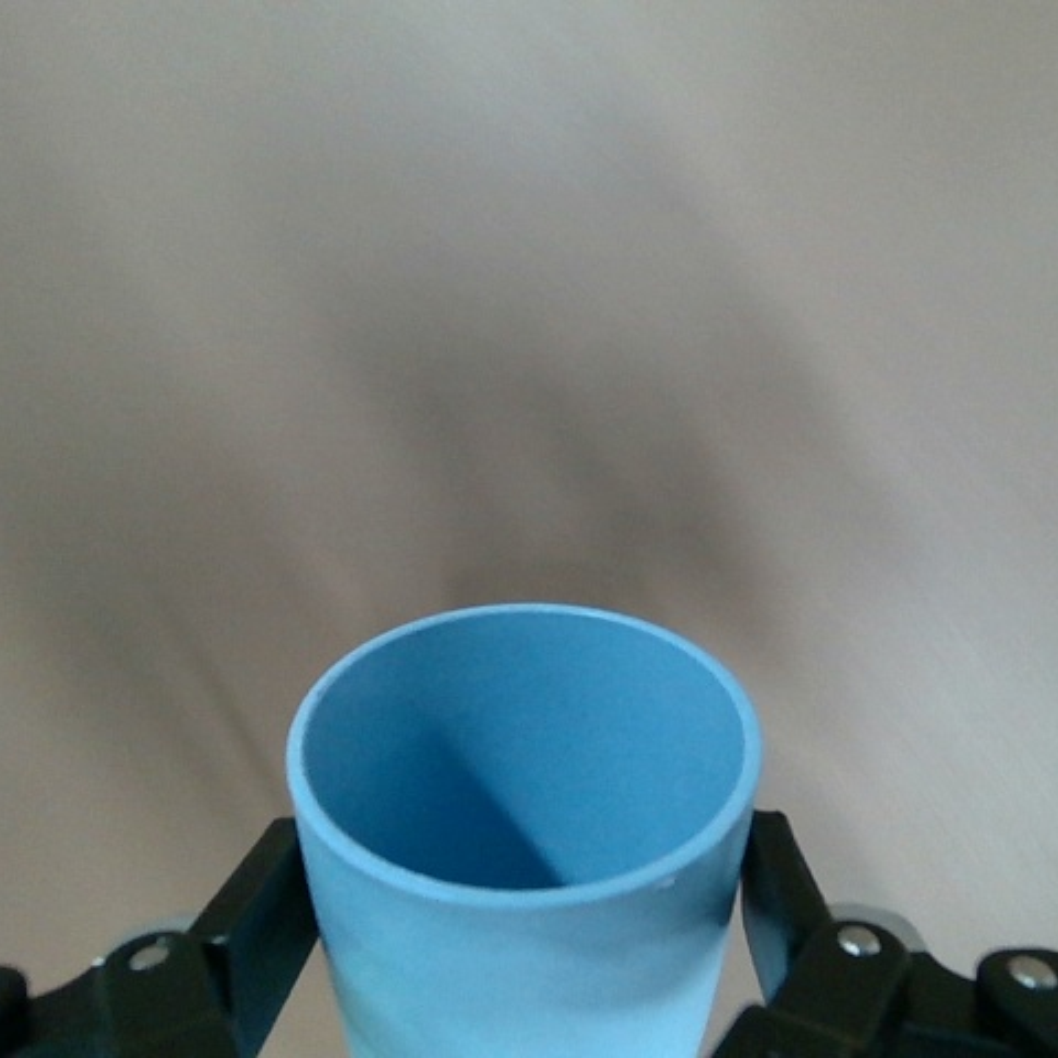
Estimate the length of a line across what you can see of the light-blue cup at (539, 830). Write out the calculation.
Actual span ≈ 6.4 cm
Edges: (300, 830), (746, 830)
Span in pixels = 746 − 300 = 446 px
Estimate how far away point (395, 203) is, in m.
0.244
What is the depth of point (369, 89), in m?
0.243
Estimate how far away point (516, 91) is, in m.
0.235
